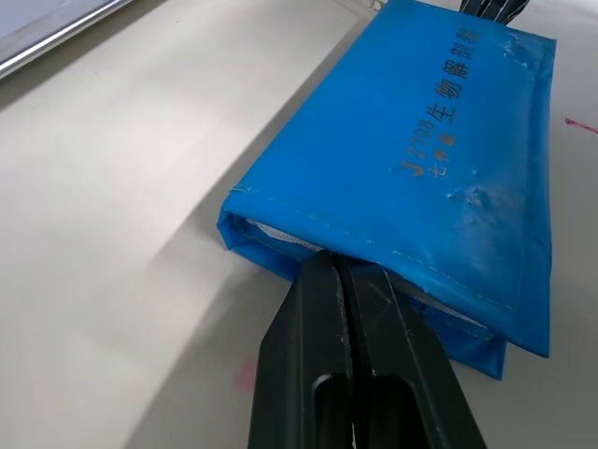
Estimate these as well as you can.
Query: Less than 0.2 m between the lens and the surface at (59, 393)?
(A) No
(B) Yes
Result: (B) Yes
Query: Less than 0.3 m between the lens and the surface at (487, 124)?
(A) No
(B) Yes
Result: (B) Yes
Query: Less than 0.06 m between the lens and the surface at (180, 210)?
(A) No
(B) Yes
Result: (A) No
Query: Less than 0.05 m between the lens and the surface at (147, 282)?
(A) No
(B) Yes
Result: (A) No
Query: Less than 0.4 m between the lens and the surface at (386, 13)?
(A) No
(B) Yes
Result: (B) Yes
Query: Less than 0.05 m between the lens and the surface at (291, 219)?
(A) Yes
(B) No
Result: (B) No
